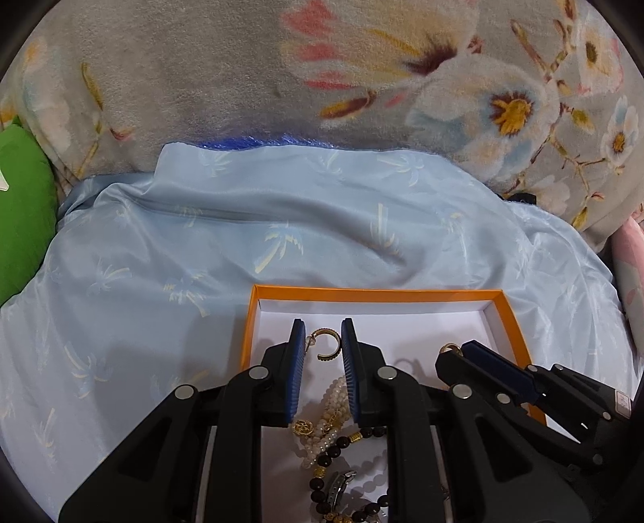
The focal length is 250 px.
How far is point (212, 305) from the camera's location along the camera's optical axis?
175 millimetres

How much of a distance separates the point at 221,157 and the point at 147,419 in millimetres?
220

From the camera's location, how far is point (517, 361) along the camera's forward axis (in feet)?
0.47

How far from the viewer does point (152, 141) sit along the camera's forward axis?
0.21m

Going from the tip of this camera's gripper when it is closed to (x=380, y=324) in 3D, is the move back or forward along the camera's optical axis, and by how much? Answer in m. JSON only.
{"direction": "forward", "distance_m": 0.048}

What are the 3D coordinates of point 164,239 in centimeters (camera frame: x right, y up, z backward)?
(-14.2, 2.0, -19.0)

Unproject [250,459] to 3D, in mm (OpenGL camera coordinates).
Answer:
(-17, -48, -44)

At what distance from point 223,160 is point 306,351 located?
182mm

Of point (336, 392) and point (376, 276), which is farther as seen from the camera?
point (376, 276)

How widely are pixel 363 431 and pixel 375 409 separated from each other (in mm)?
79

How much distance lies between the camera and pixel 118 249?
177 millimetres

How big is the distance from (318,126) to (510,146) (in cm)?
25.0

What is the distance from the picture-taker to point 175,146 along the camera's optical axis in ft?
0.64

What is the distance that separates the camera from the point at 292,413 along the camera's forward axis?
70 mm

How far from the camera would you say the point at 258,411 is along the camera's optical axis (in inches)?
2.61

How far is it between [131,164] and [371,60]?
294 millimetres

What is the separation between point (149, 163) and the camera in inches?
8.94

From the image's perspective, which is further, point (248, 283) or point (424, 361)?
point (248, 283)

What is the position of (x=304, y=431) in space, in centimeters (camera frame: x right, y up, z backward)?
(-1.0, -10.0, -12.0)

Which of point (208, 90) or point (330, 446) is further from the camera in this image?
point (208, 90)

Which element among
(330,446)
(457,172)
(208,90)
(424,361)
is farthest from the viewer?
(457,172)

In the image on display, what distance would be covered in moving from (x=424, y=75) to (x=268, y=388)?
0.27 meters

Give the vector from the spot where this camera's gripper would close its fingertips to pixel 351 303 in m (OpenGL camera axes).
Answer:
(0.021, 0.005, -0.041)

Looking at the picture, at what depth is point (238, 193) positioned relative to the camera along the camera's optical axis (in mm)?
192

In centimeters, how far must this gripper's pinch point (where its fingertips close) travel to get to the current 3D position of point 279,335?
4.7

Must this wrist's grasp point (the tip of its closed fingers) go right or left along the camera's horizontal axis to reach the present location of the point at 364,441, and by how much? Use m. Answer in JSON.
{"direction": "right", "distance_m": 0.026}

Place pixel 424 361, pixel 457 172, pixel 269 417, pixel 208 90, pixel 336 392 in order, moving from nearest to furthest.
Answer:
pixel 269 417 → pixel 336 392 → pixel 424 361 → pixel 208 90 → pixel 457 172
